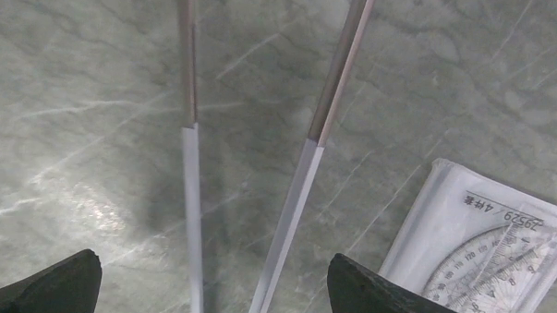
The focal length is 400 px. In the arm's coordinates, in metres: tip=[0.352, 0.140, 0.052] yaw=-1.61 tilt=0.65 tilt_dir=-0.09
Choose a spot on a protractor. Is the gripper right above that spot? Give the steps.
Protractor: at (483, 277)
Going straight down, the gripper lands at: (212, 228)
Offset right in the image: about 0.131 m
Offset up in the image: about -0.024 m
Image right, in the arm's axes = (cos(yaw), sin(yaw)) = (cos(-1.61), sin(-1.61)) = (-0.039, -0.999)
Image up, in the arm's axes = (-sin(yaw), cos(yaw)) = (0.999, -0.039)
Move = offset right * image right + offset up * image up = 0.131 * (-0.039, -0.999) + (-0.024) * (0.999, -0.039) = (-0.029, -0.130) m
Goal = tip + move = (0.352, 0.140) + (-0.029, -0.130) = (0.323, 0.010) m
Length of the move = sqrt((-0.029)^2 + (-0.130)^2) = 0.133 m
Lined up (within 0.02 m)? 0.133 >= 0.02, so no
